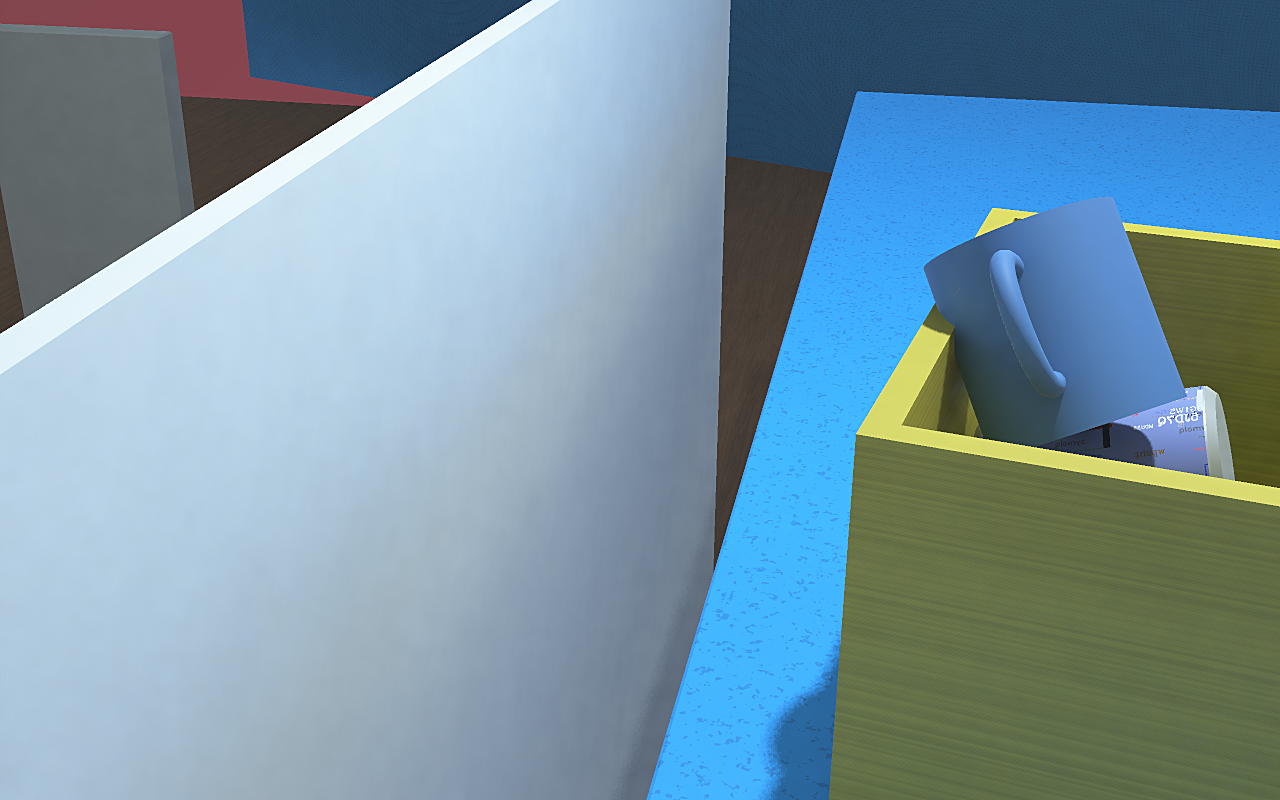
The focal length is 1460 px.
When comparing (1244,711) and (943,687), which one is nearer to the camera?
(1244,711)

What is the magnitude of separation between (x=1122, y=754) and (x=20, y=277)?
307.4 centimetres

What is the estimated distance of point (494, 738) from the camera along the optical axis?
1109 millimetres

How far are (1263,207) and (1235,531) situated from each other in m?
1.160

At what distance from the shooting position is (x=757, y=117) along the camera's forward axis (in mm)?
4817

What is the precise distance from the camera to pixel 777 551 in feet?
2.913

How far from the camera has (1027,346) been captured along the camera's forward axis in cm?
56.7

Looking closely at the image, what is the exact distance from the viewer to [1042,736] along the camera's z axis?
554 mm

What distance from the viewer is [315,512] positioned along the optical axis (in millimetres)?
728

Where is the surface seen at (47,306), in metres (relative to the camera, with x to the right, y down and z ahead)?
(-0.211, -0.033, 0.520)

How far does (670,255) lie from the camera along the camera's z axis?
170.6 centimetres

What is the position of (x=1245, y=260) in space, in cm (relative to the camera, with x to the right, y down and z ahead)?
(30.5, -7.0, 73.6)

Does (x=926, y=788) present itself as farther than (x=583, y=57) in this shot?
No

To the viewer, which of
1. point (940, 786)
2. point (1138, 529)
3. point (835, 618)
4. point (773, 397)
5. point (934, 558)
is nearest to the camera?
point (1138, 529)

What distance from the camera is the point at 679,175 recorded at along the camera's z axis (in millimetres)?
1719

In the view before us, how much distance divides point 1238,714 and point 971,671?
94 millimetres

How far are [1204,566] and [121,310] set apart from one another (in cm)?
39.5
